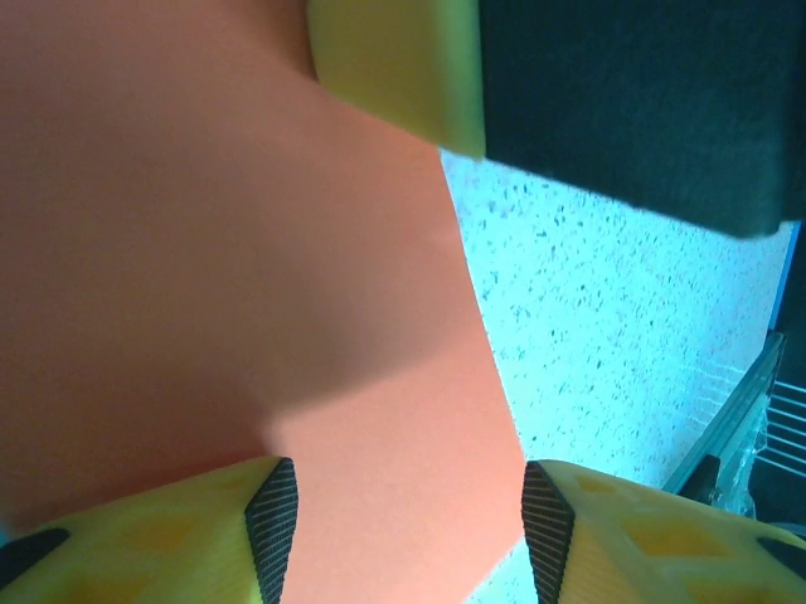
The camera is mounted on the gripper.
The orange sheet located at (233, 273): nearer than 3 cm to the end effector's fingertips?
[A] Yes
[B] No
[B]

